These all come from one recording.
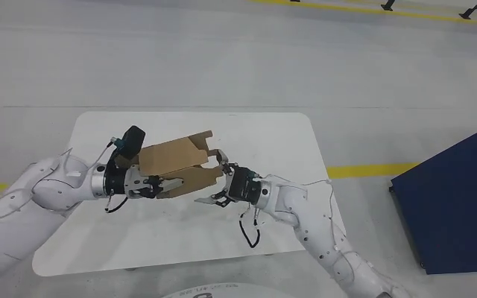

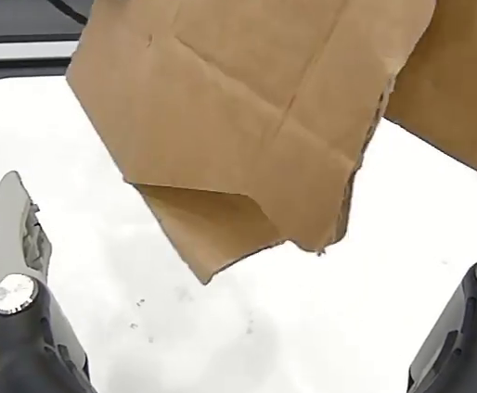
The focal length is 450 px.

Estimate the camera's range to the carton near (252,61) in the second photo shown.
8.7 cm.
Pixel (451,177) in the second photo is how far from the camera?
54.5 cm.
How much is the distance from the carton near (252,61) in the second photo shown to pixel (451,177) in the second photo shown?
52.5 cm.
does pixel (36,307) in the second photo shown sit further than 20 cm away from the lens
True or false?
False.
